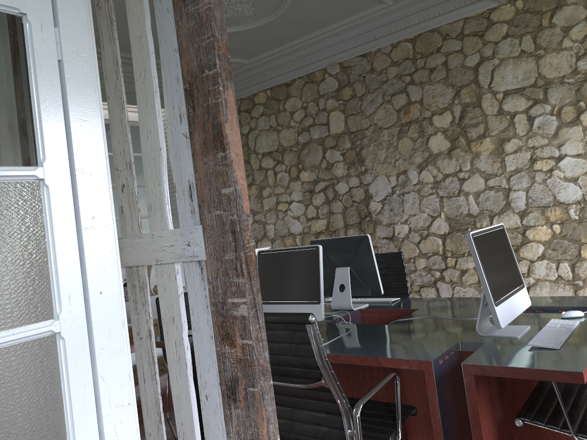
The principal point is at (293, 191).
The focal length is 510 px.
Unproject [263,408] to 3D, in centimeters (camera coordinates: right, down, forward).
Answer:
(-9, 68, 159)

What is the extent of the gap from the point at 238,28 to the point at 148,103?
8.08 ft

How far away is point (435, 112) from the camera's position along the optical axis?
4184 millimetres

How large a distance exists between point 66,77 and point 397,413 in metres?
1.78

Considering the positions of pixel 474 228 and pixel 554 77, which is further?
pixel 474 228

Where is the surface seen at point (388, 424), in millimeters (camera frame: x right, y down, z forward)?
(401, 985, 2147)

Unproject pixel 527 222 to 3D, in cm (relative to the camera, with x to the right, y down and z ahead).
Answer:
(174, 23, 377)

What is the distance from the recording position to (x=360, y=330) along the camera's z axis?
275cm

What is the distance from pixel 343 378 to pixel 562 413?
1.23 metres

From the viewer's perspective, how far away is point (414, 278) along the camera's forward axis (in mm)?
4358

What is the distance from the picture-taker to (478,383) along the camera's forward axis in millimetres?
1974

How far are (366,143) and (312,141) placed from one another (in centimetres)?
62

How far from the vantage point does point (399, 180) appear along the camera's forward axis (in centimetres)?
441

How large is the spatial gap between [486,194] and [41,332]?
3401 mm

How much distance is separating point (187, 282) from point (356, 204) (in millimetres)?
3070

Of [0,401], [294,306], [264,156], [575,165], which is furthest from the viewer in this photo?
[264,156]

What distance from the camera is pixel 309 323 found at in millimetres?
1853

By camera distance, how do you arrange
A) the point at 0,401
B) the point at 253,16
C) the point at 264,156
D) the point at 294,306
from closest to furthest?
the point at 0,401, the point at 294,306, the point at 253,16, the point at 264,156

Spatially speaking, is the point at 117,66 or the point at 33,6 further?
the point at 117,66

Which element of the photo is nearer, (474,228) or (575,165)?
(575,165)

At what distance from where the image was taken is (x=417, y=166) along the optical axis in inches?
170

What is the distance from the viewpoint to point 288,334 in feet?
6.46

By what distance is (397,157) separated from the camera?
4419 millimetres
